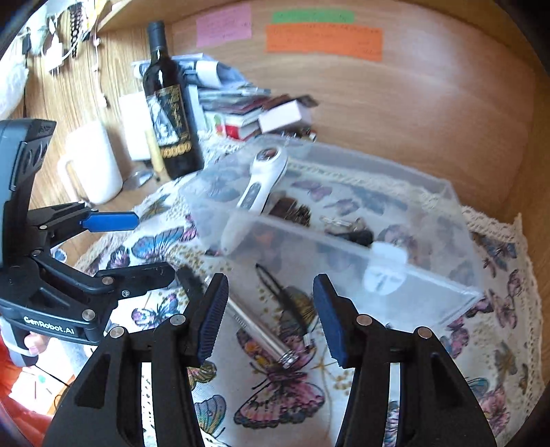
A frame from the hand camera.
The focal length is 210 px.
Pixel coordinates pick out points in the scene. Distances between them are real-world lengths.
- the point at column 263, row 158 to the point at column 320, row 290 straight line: 173 millimetres
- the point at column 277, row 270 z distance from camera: 175 millimetres
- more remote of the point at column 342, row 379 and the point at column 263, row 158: the point at column 263, row 158
